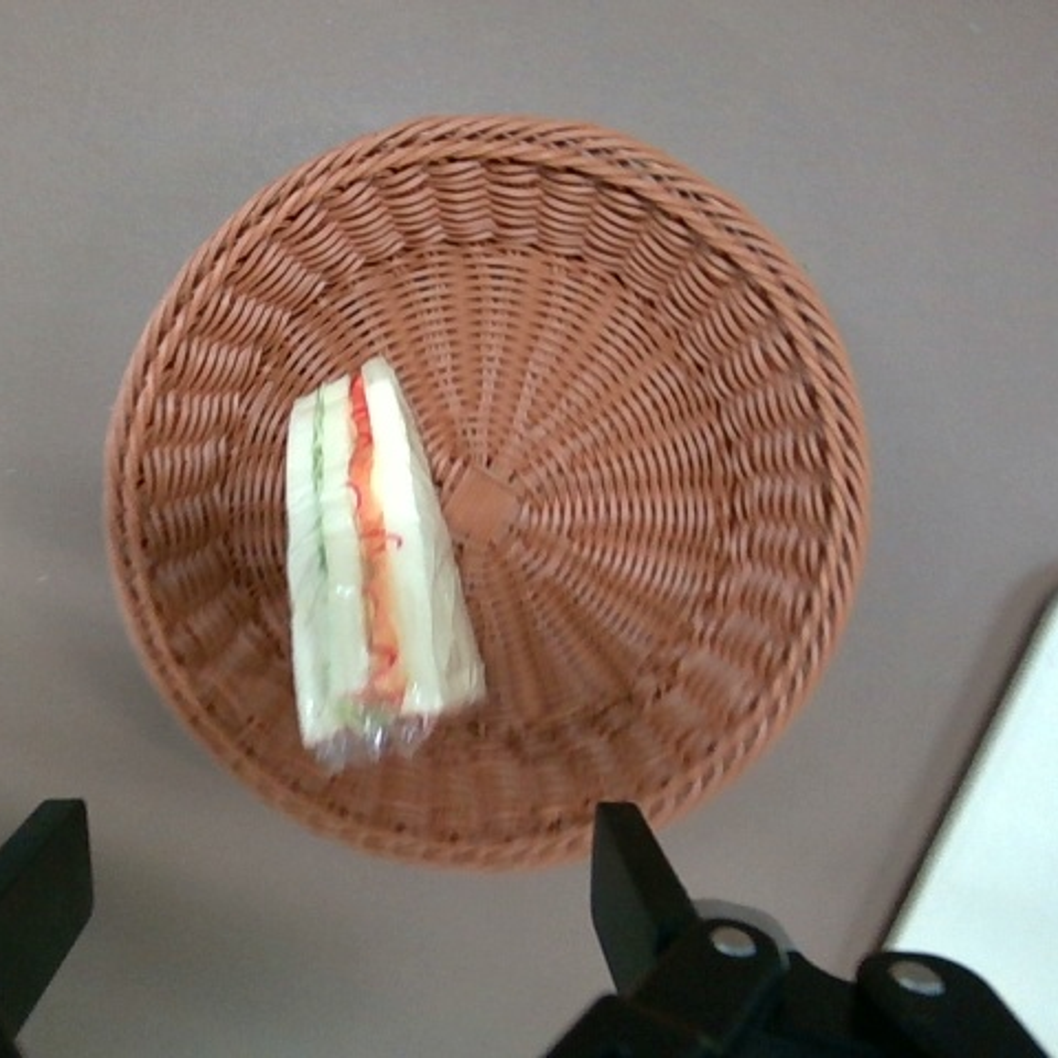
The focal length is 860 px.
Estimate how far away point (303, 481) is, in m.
0.313
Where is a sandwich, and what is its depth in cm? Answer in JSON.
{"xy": [369, 563], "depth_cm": 28.8}
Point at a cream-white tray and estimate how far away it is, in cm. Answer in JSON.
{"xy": [1032, 860], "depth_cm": 40.6}
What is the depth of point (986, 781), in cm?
39.6
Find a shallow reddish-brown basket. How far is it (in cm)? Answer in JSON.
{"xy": [649, 331], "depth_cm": 35.2}
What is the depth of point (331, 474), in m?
0.308
